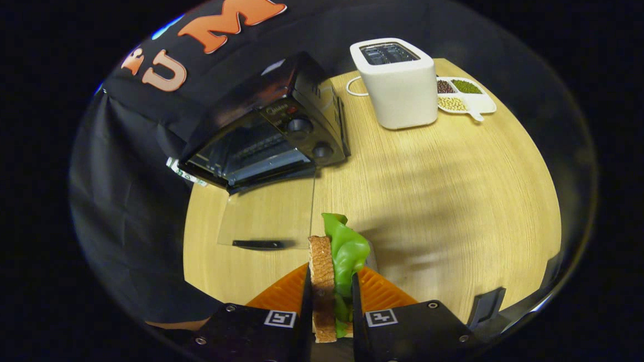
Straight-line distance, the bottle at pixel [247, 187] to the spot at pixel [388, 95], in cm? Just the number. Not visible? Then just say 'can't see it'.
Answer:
can't see it
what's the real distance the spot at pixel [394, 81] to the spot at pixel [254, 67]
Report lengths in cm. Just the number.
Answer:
57.0
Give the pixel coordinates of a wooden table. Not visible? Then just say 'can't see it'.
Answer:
[439, 206]
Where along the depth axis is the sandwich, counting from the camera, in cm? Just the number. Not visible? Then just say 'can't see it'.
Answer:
11.3
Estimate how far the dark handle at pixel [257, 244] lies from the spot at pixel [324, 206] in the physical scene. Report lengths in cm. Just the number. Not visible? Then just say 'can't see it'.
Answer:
14.6
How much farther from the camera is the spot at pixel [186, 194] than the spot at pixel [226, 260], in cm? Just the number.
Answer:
49.5
